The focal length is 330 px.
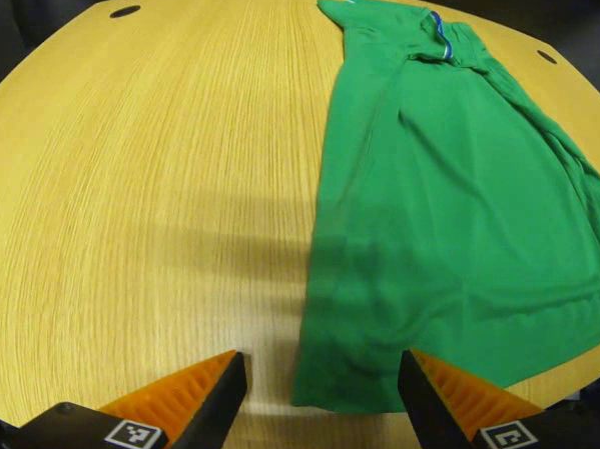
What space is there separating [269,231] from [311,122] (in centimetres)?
10.6

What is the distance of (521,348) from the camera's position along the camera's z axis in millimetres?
149

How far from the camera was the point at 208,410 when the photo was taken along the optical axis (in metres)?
0.093

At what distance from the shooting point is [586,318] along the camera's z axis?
0.514ft

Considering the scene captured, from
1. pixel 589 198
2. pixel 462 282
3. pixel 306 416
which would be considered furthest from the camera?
pixel 589 198

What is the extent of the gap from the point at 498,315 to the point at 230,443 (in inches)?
6.77

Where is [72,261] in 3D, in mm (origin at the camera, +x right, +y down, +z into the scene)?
(-141, 24, 160)

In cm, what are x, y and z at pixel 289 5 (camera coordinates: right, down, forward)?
(-2.5, -37.1, 37.1)

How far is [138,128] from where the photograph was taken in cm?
21.4

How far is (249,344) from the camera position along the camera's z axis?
0.150 m

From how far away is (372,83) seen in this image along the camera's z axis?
252 millimetres

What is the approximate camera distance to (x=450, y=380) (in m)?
0.105

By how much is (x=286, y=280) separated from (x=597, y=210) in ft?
0.931

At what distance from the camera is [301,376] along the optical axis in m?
0.141

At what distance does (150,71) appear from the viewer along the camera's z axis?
0.254 metres

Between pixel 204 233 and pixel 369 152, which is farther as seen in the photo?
pixel 369 152

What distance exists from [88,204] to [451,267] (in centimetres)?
23.5

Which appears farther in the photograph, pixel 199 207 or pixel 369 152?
pixel 369 152

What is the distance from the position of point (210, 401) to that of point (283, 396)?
5.2cm

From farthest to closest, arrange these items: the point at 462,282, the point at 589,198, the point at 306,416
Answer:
1. the point at 589,198
2. the point at 462,282
3. the point at 306,416

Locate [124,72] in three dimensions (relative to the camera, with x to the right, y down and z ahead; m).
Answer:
(-0.181, -0.173, 0.253)

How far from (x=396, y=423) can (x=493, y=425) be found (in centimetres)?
8.0
